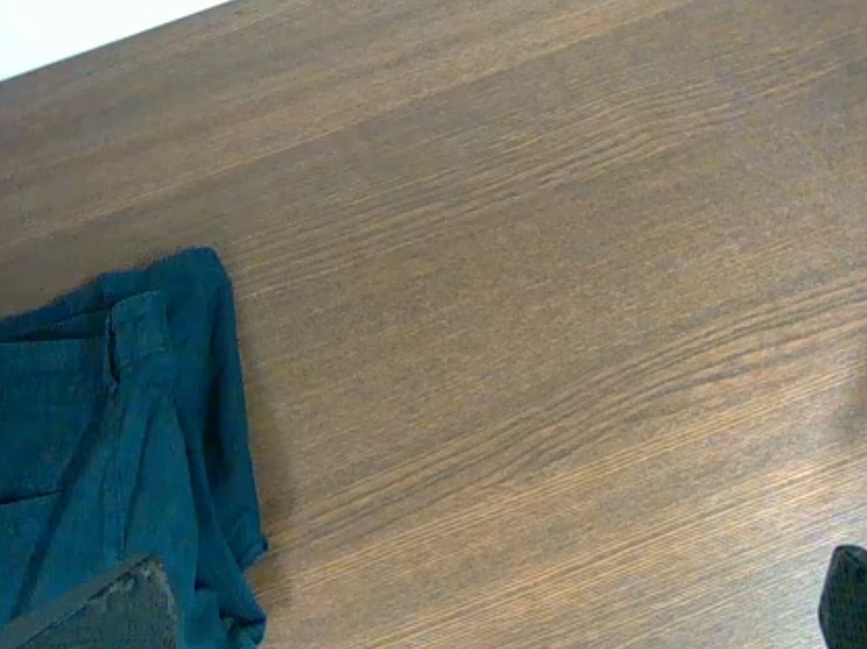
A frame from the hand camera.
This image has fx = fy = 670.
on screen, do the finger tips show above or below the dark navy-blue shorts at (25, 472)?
Below.
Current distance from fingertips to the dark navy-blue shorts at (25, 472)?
39.8cm.
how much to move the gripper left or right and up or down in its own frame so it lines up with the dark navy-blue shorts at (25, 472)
Left: 27.4cm, down: 16.0cm.
